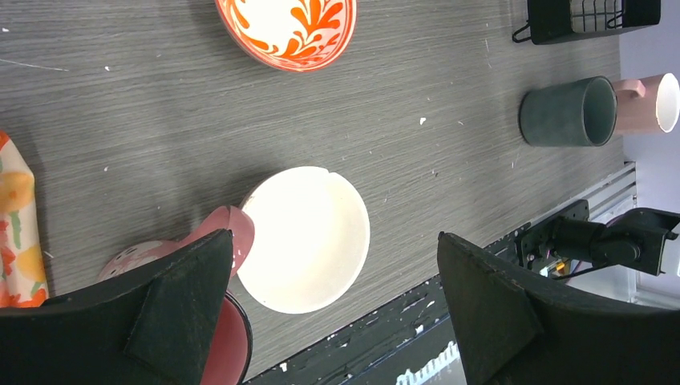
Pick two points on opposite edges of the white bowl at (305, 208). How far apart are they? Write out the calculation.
Real size ~ 11.4 cm
Edge pixels: (301, 313), (308, 167)
Size in pixels = sqrt((308 - 301)**2 + (313 - 167)**2) = 146 px
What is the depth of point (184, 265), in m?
0.103
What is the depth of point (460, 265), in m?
0.121
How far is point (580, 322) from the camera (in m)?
0.061
